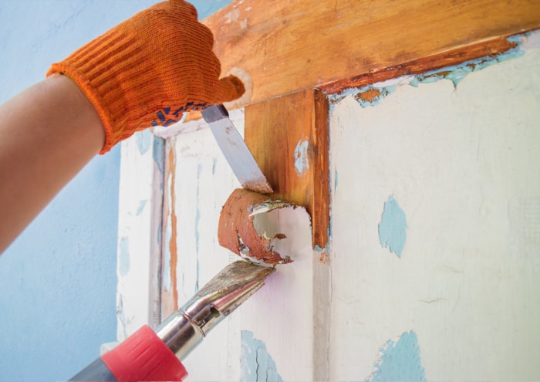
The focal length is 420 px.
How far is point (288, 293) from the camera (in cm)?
36.2
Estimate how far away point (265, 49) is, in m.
0.396
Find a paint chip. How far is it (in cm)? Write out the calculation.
Position in the image: (245, 228)
Edges: (234, 190), (264, 263)
Apparent size = √((264 - 234)² + (263 - 190)²) = 79 px
Real size ≈ 6.8 cm
Depth = focal length × real size / apparent size = 420 × 6.8 / 79 = 36.2 cm
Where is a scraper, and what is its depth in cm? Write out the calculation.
Position in the image: (235, 150)
Edges: (209, 107), (262, 193)
Apparent size = √((262 - 209)² + (193 - 107)²) = 101 px
Real size ≈ 9.1 cm
Depth = focal length × real size / apparent size = 420 × 9.1 / 101 = 37.8 cm
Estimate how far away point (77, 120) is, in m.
0.280
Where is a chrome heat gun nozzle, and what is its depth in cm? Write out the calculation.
Position in the image: (211, 306)
Edges: (165, 343), (264, 266)
Apparent size = √((264 - 165)² + (343 - 266)²) = 125 px
Real size ≈ 10.0 cm
Depth = focal length × real size / apparent size = 420 × 10.0 / 125 = 33.6 cm
